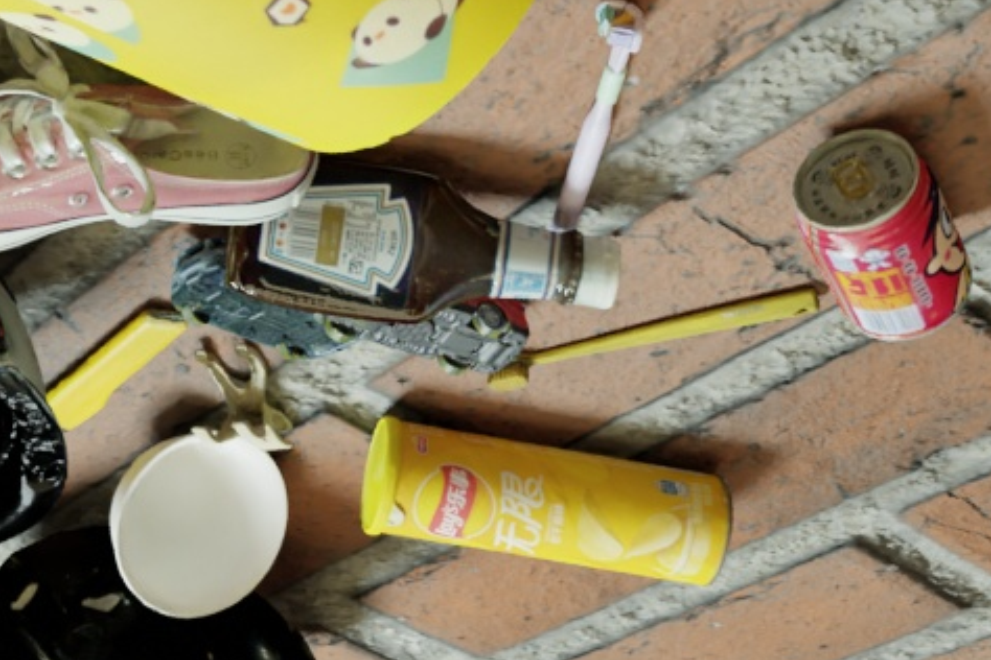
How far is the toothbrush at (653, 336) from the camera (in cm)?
105.8
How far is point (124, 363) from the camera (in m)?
1.12
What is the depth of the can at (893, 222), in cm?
93.0
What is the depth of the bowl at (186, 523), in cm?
119.0
